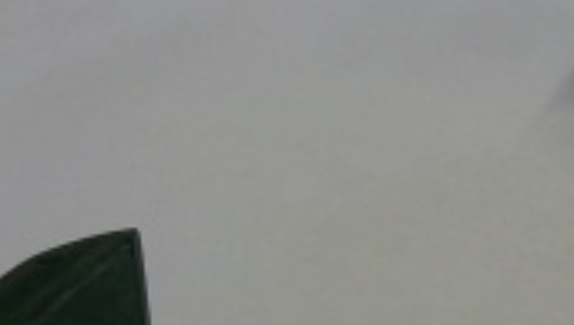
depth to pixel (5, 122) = 13.5 inches.
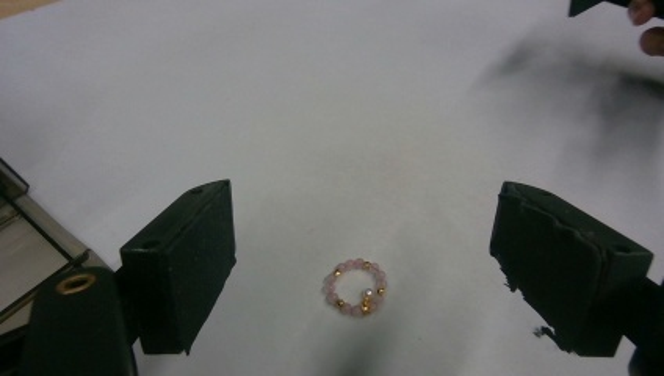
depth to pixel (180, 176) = 7.3 inches.
